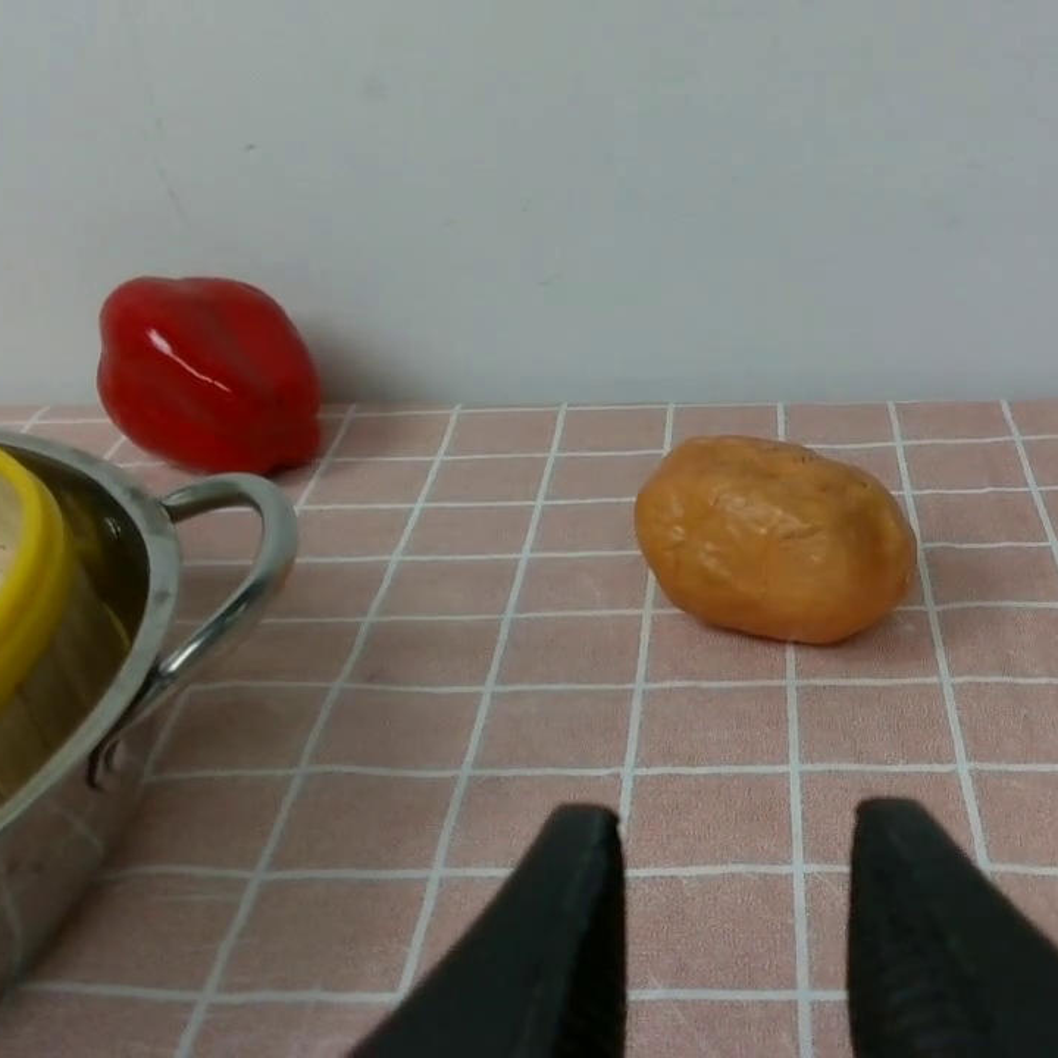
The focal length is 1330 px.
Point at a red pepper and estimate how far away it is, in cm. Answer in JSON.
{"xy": [207, 369], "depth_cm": 52.0}
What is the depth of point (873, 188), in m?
0.540
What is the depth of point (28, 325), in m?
0.605
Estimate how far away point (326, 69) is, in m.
0.530
